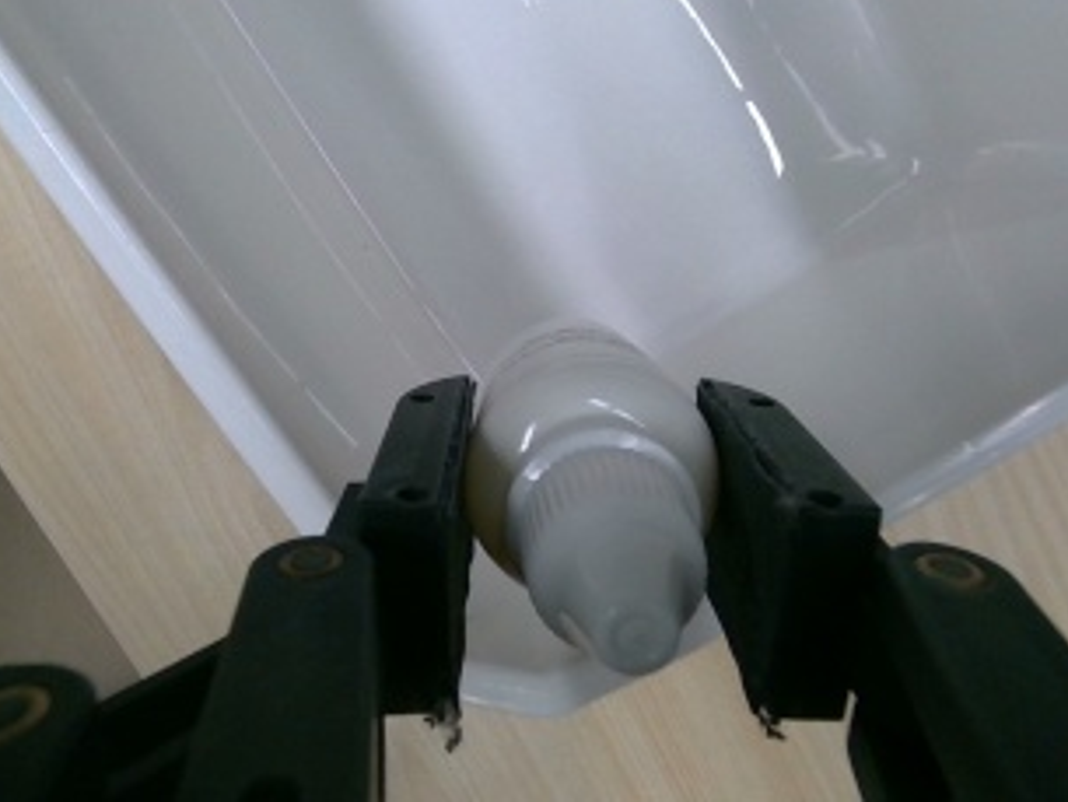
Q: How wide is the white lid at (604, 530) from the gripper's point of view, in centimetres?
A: 2.0cm
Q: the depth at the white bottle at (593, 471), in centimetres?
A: 7.9cm
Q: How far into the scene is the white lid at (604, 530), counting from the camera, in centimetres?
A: 7.3cm
